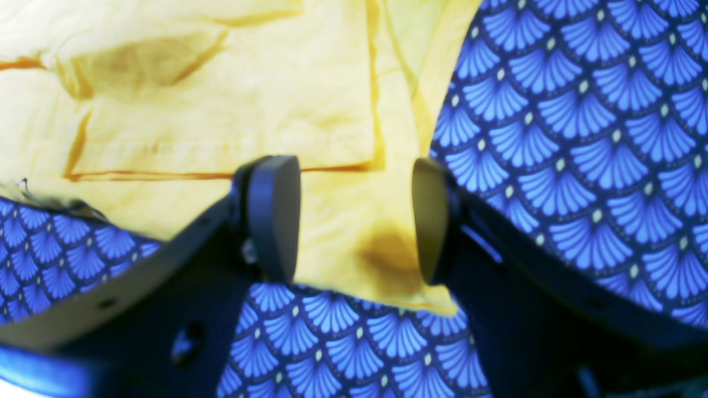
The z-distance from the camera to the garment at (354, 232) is 166 mm.
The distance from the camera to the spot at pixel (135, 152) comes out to 189 mm.
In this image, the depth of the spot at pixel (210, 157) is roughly 178 mm.
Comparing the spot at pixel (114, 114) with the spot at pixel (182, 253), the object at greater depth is the spot at pixel (114, 114).
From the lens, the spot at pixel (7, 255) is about 222 mm away.
